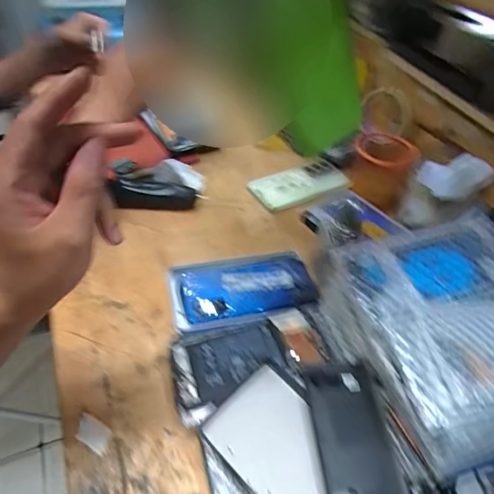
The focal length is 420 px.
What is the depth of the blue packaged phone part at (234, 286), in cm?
53.3
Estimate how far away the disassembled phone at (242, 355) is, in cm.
44.5
